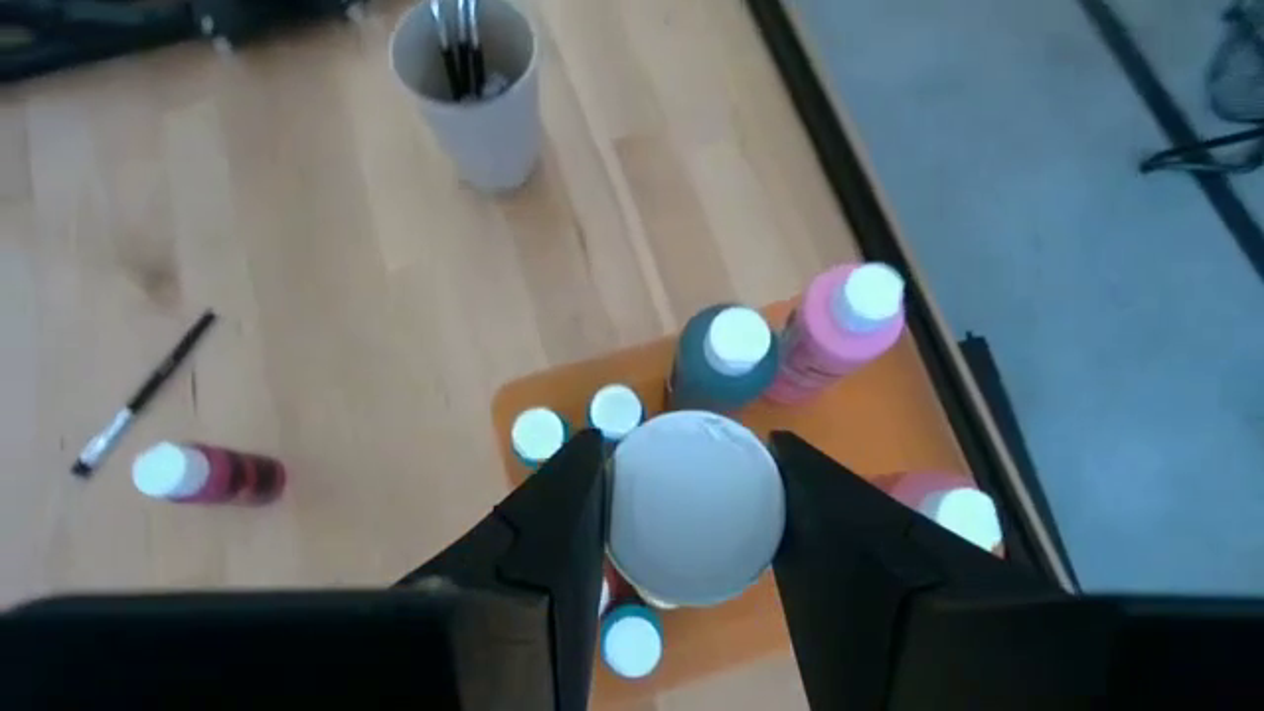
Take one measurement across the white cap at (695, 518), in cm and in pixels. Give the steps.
Real span ~ 2.8 cm
Edge pixels: (695, 411), (695, 607)
Span in pixels = 607 - 411 = 196 px
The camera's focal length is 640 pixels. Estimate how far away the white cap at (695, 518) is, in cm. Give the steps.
Distance = focal length * real span / span in pixels = 640 * 2.8 / 196 = 9.1 cm
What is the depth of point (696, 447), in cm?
9.5
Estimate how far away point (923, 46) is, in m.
1.562
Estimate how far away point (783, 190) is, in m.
0.487
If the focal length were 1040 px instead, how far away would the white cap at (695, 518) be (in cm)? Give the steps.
Distance = focal length * real span / span in pixels = 1040 * 2.8 / 196 = 14.9 cm
